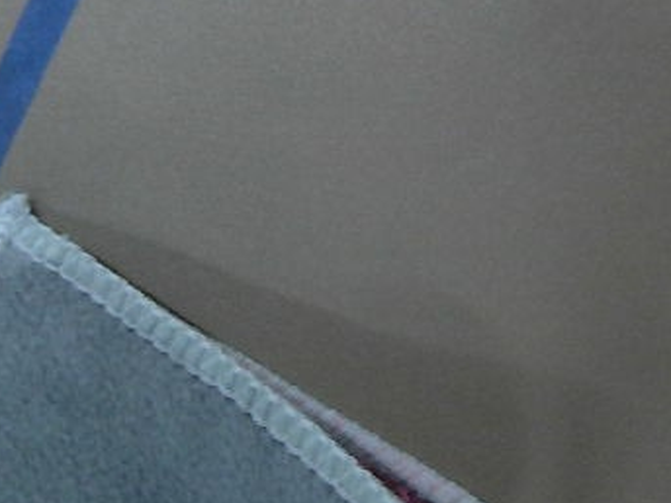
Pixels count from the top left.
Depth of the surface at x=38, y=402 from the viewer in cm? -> 18.5 cm
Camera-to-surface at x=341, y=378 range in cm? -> 17.5 cm
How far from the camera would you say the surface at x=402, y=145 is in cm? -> 16.7 cm
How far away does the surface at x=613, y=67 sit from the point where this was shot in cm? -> 15.7 cm
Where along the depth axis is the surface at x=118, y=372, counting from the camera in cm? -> 18.1 cm
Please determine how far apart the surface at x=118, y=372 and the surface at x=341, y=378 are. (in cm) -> 4.4 cm
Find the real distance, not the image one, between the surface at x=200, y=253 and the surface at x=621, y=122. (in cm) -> 8.3 cm
